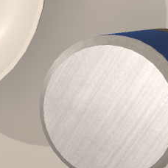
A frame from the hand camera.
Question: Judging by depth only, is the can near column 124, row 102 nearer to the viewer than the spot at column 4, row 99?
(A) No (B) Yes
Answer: (B) Yes

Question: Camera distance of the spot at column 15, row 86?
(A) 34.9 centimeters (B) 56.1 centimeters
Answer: (A) 34.9 centimeters

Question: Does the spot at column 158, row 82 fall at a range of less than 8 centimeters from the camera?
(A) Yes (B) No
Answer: (B) No

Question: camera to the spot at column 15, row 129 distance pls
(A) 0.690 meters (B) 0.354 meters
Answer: (B) 0.354 meters

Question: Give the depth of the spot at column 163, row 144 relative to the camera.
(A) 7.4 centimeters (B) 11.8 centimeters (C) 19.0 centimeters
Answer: (C) 19.0 centimeters

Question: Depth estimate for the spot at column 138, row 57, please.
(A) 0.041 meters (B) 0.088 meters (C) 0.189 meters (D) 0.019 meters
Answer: (C) 0.189 meters

